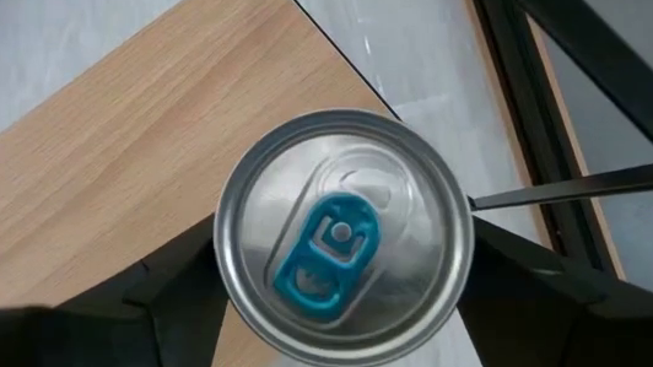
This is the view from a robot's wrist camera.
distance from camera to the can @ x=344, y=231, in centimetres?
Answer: 8.0 centimetres.
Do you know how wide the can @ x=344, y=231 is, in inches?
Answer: 2.0 inches.
